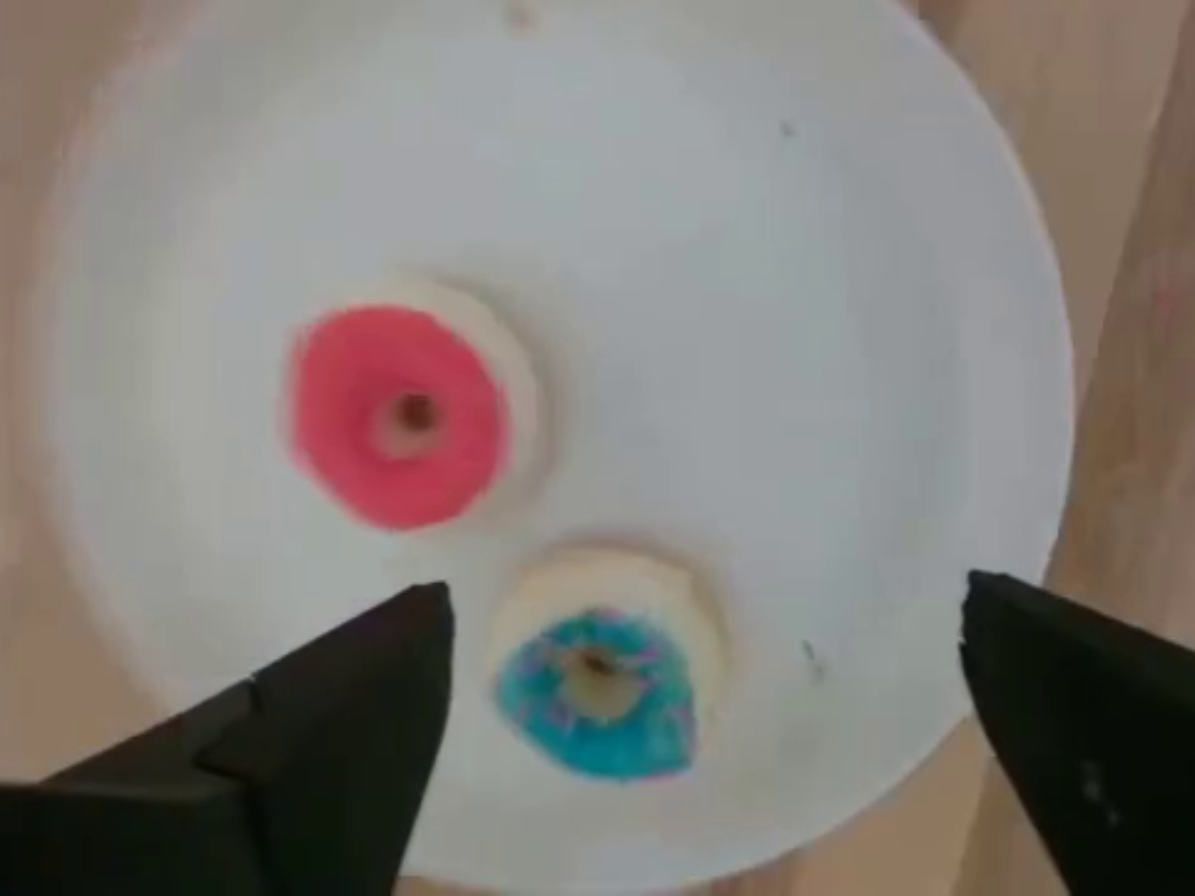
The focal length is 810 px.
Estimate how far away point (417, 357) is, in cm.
15.1
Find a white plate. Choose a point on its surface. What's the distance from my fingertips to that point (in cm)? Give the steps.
Where the fingertips would meet: pixel (701, 597), depth ≈ 11.0 cm
White plate: pixel (917, 324), depth ≈ 15.4 cm
Ahead = object depth - fingertip depth = 15.4 - 11.0 = 4.4 cm
Right of the fingertips ≈ 4.5 cm
Down from the fingertips ≈ -4.4 cm
Distance = √(ahead² + right² + down²) = √(4.4² + 4.5² + (-4.4)²) = 7.7 cm
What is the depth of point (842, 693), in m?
0.170
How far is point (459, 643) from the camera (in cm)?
17.6
